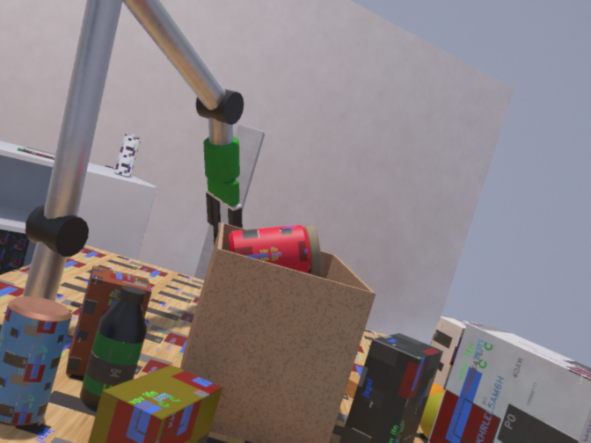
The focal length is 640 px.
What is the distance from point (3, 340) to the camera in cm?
64.4

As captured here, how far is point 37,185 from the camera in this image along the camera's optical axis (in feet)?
6.71

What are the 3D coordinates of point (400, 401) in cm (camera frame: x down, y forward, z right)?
(21.6, 77.8, 12.6)

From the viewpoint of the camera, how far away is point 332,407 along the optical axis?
2.617ft

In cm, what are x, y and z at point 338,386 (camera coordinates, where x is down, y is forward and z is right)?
(20.3, 79.5, 5.2)

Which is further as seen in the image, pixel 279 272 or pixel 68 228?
pixel 68 228

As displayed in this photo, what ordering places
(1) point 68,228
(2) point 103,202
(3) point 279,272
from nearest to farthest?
1. (3) point 279,272
2. (1) point 68,228
3. (2) point 103,202

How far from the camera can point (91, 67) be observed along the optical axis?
862mm

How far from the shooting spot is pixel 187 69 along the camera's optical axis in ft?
3.42

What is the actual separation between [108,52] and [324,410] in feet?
1.82

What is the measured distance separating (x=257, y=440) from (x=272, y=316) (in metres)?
0.16

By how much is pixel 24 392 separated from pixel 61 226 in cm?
29.0

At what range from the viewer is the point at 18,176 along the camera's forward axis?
6.572 feet

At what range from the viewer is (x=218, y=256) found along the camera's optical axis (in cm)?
76.4

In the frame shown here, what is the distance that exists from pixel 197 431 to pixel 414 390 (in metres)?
0.27

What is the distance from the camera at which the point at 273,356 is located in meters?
0.78

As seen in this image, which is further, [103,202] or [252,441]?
[103,202]
